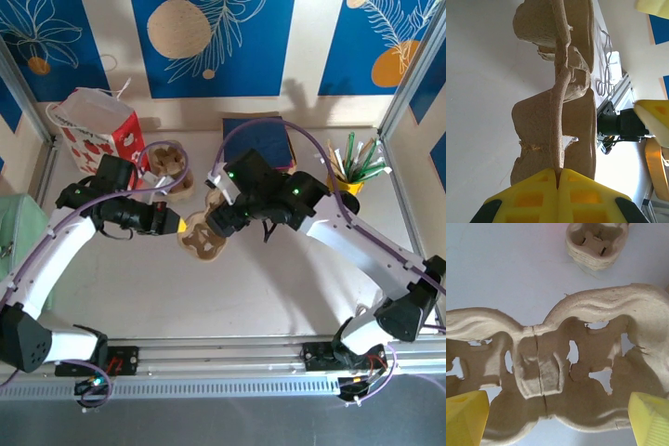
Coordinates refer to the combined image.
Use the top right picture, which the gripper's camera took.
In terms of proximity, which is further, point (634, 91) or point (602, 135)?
point (634, 91)

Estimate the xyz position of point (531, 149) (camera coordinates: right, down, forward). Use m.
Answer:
(-0.016, 0.023, 0.112)

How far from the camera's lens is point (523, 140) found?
0.116m

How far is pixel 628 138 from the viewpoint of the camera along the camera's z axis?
1.579ft

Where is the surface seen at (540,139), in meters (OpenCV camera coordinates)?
(-0.010, 0.016, 0.103)

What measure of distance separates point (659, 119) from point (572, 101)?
7.8 centimetres

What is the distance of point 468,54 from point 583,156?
0.830ft

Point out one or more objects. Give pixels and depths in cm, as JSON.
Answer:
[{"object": "carrier", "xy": [546, 121], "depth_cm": 9.8}]

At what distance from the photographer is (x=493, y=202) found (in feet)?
0.201

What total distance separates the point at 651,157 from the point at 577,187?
0.814m

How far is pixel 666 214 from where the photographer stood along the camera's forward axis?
939 mm

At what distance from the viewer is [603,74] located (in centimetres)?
61.1

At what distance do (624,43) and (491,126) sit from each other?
61.0cm

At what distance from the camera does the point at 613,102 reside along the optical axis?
0.659 m

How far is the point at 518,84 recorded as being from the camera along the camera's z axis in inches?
14.28

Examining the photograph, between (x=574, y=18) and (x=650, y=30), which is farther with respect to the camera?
(x=650, y=30)

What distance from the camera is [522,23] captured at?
0.123 metres

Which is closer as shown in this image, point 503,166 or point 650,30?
point 503,166
